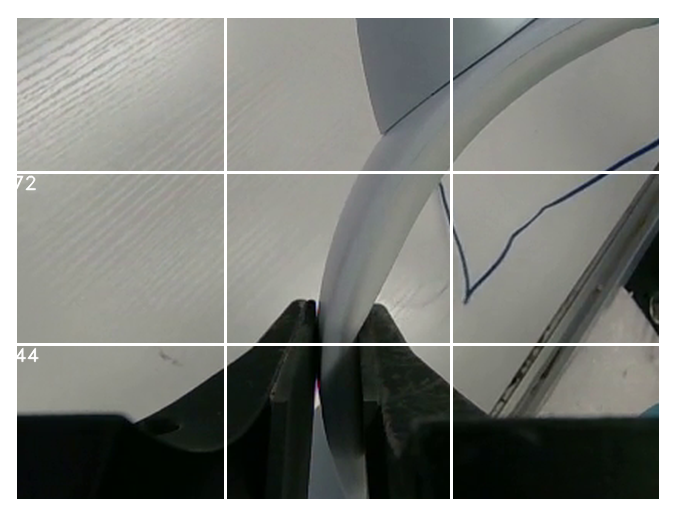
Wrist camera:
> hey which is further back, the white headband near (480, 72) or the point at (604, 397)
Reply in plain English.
Out of the white headband near (480, 72) and the point at (604, 397), the one further from the camera is the point at (604, 397).
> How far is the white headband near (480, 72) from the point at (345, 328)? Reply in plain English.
distance from the white headband near (480, 72) to the point at (345, 328) is roughly 0.058m
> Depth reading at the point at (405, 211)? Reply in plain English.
From the lens, the point at (405, 211) is about 0.121m away.
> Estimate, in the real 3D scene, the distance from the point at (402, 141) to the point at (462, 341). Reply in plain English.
The Euclidean distance from the point at (402, 141) to the point at (462, 341) measures 0.313m.
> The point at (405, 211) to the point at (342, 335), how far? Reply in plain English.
The estimated distance from the point at (342, 335) to the point at (405, 211) is 0.029m.
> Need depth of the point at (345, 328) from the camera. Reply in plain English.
Looking through the camera, the point at (345, 328) is about 0.126m away.
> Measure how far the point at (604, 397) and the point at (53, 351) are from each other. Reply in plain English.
distance from the point at (604, 397) to the point at (53, 351) is roughly 0.400m
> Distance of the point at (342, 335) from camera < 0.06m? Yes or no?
no
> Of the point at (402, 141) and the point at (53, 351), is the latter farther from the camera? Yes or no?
yes
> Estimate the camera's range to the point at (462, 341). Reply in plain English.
The point at (462, 341) has a depth from the camera of 0.415m.
